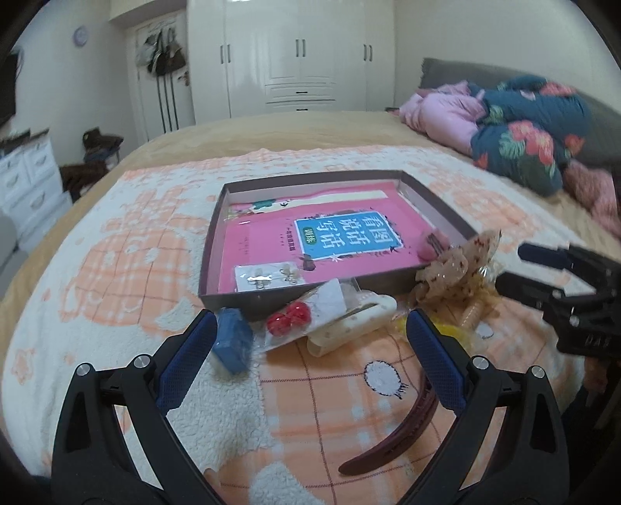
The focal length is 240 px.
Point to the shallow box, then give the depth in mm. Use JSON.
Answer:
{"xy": [212, 249], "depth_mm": 237}

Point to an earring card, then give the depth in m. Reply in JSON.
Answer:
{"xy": [268, 276], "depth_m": 0.226}

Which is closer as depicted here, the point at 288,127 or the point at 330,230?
the point at 330,230

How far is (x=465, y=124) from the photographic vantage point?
26.28 inches

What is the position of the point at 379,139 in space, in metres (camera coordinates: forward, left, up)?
(0.766, -0.246, 0.383)

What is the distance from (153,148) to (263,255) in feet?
3.252

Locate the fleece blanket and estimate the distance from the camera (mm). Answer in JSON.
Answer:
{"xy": [117, 272], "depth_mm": 237}

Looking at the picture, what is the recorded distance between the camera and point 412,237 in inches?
11.53

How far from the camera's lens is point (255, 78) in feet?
6.689

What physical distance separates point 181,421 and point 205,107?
274.9 cm

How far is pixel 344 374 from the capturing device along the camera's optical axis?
6.14 inches

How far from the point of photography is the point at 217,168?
0.505m

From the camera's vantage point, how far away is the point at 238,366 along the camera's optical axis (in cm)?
14.8

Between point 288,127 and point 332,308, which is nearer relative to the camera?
point 332,308

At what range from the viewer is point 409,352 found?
16.6 cm

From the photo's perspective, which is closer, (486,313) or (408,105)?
(486,313)

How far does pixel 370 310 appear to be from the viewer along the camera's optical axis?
0.175 m

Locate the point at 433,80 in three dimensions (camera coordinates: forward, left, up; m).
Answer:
(1.512, -1.080, 1.462)

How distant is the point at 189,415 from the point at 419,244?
30.1cm

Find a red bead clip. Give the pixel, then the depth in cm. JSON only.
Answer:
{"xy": [289, 317], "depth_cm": 15.7}

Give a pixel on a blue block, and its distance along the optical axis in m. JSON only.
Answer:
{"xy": [232, 344], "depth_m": 0.143}

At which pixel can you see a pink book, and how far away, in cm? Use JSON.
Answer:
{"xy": [330, 237], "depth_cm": 28.8}

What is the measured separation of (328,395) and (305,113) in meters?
1.581
